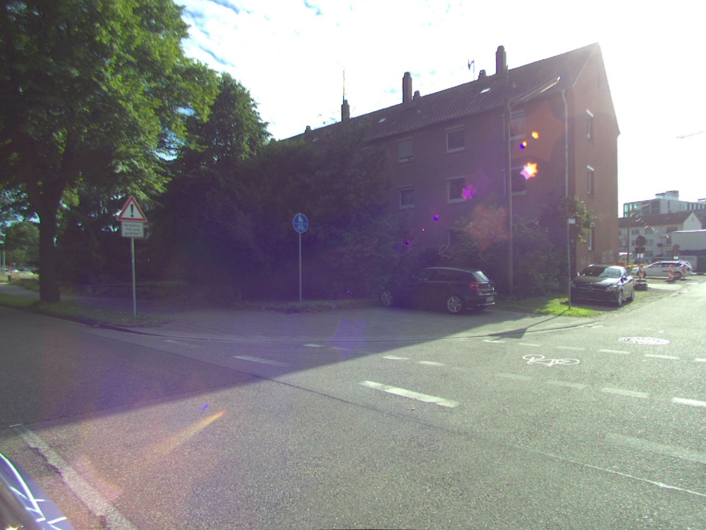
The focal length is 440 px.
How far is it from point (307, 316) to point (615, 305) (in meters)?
11.6

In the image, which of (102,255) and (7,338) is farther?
(102,255)

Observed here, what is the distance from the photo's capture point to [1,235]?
1155 inches

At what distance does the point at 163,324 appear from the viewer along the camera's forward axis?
481 inches

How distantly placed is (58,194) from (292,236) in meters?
10.8

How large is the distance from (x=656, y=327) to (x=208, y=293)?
1471cm

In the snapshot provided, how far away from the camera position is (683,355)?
278 inches

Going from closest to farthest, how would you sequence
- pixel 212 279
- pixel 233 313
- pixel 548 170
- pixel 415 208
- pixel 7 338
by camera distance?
pixel 7 338 < pixel 233 313 < pixel 212 279 < pixel 548 170 < pixel 415 208

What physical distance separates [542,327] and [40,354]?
1084 cm

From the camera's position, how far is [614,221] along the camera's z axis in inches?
1020

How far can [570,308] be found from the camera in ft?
48.1

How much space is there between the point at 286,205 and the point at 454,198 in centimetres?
1487

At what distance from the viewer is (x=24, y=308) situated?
1891cm

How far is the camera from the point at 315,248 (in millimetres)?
16520

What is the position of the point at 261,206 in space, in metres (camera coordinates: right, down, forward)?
(-3.50, -2.20, 17.15)

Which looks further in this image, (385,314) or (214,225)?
(214,225)

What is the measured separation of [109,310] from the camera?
617 inches

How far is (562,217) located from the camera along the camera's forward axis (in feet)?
58.3

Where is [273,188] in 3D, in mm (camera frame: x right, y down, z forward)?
(-3394, -3182, 18996)

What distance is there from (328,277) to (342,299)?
121cm

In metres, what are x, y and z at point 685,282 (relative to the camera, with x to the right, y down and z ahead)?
(26.03, 1.32, 33.49)

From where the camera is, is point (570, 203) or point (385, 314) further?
point (570, 203)

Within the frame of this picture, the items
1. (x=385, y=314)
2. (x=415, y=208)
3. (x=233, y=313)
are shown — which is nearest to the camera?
(x=385, y=314)
